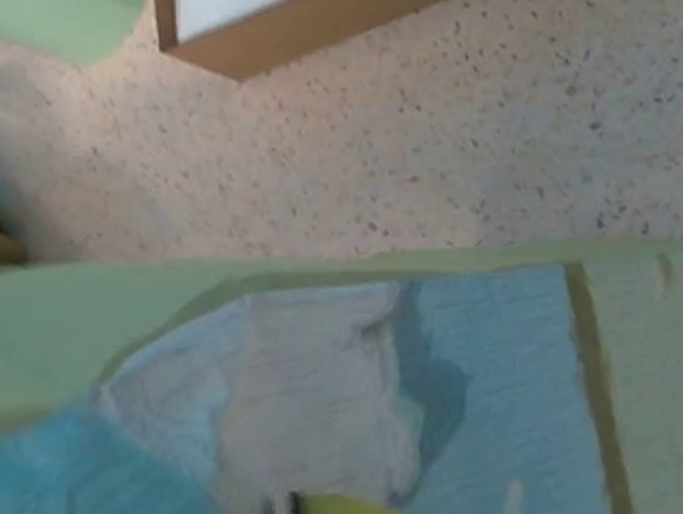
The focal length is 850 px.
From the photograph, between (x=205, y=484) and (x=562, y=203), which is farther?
(x=562, y=203)

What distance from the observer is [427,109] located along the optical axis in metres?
0.372

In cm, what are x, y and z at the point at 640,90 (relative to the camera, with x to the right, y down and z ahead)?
(10.9, -6.1, 32.4)

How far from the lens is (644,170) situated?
0.320 m

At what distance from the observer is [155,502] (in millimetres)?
72

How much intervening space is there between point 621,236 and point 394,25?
0.138 meters

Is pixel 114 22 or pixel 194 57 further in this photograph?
pixel 114 22

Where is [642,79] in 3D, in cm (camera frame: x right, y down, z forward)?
(10.9, -6.5, 32.3)

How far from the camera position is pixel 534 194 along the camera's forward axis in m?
0.343

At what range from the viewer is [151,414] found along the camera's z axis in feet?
0.247

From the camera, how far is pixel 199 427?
0.269 ft

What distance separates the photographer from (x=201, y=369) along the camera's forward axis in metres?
0.086

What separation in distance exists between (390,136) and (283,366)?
0.929 ft

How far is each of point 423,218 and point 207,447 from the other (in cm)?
29.2

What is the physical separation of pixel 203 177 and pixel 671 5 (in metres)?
0.233

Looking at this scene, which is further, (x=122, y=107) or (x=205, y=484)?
(x=122, y=107)

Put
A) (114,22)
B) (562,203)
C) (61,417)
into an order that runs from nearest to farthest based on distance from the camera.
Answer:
(61,417) < (562,203) < (114,22)

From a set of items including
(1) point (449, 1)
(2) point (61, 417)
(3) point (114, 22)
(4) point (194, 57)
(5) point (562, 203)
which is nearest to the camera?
(2) point (61, 417)

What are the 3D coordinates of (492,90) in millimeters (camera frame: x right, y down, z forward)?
(61, -69, 356)

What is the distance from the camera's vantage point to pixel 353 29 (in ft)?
1.276

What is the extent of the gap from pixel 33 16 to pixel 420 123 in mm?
228

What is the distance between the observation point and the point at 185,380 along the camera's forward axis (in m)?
0.082

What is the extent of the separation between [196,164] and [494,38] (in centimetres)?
17.1
